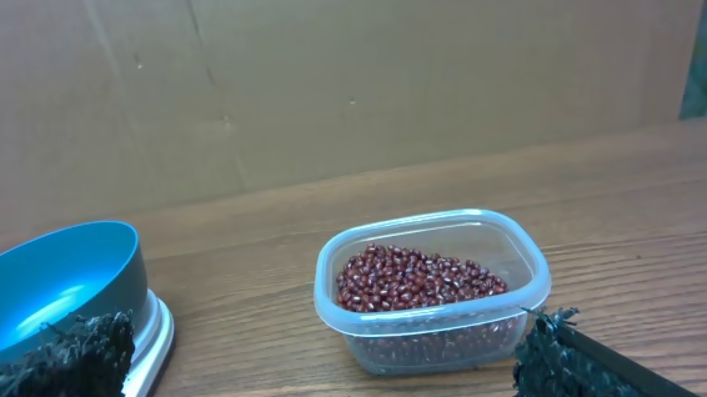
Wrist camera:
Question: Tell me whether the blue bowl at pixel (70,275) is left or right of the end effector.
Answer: That's left.

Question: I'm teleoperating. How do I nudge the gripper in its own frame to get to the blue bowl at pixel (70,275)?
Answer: Shift 257 mm left, 168 mm down and 247 mm forward.

